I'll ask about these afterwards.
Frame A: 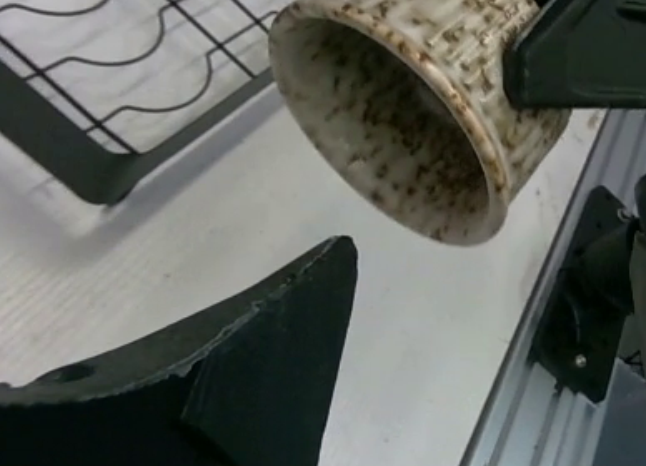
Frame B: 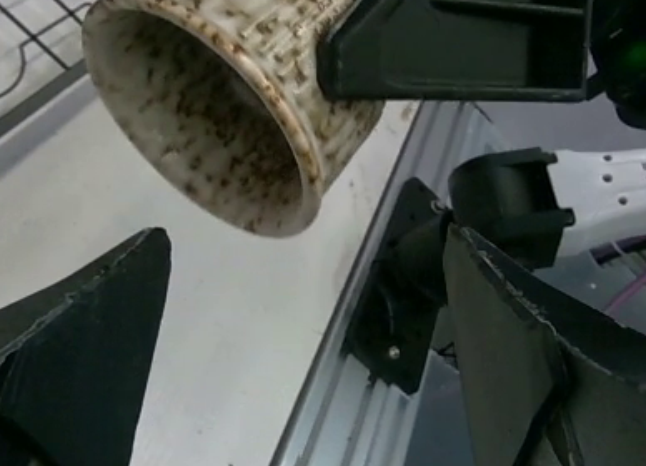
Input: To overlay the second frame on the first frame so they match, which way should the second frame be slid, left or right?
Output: right
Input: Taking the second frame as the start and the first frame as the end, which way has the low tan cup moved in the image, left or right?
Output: right
